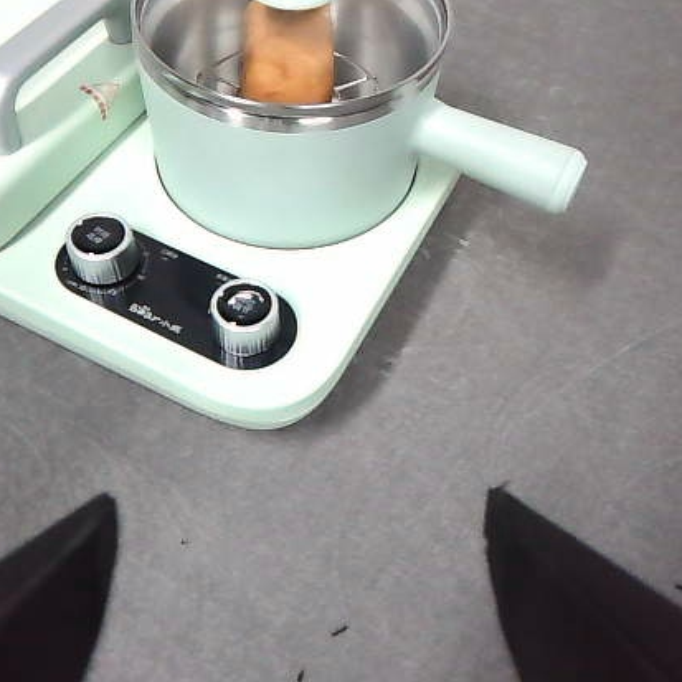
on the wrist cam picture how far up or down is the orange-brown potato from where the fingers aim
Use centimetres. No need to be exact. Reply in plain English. To line the gripper up with the orange-brown potato in its own frame, it must move 7 centimetres up.
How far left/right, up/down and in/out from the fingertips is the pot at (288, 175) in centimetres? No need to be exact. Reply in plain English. Getting the fingertips onto the pot requires moving 1 centimetre to the left, 2 centimetres up and 25 centimetres forward.
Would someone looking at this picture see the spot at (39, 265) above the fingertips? Yes.
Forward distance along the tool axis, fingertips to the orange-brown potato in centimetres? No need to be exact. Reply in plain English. The forward offset of the orange-brown potato from the gripper's fingertips along the tool axis is 28 centimetres.
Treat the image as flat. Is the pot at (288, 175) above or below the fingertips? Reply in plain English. The pot at (288, 175) appears above the fingertips in the image.
